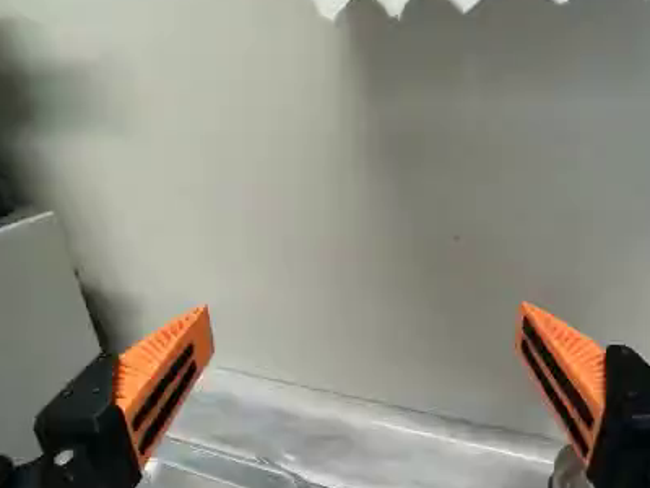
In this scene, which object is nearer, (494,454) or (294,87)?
(294,87)

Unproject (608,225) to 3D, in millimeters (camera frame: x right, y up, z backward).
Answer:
(215, 14, -274)

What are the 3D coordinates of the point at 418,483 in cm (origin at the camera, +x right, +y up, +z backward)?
(9.9, -25.3, -41.3)

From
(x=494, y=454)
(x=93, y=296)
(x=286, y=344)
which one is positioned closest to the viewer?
(x=494, y=454)

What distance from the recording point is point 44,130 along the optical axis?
0.45 meters

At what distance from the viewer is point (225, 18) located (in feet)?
1.06

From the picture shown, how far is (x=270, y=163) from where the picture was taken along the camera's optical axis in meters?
0.36

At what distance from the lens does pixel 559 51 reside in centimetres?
24.3

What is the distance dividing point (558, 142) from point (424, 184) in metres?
0.10

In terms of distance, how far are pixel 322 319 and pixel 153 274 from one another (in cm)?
21.5

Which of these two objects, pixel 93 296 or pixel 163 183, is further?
pixel 93 296

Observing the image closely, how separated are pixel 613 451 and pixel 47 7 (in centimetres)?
53.8

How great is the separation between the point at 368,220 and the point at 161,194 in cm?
22.8

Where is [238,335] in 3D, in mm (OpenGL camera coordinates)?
(-100, -107, -469)

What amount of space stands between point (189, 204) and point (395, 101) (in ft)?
0.79

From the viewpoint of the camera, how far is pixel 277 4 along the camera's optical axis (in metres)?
0.30

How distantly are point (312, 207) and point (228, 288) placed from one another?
15.1cm

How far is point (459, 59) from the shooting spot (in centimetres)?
26.9

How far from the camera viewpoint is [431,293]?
354 millimetres

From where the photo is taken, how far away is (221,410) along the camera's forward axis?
1.603 ft

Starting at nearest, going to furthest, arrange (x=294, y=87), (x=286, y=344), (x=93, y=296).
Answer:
(x=294, y=87), (x=286, y=344), (x=93, y=296)

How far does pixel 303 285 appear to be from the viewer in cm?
40.6
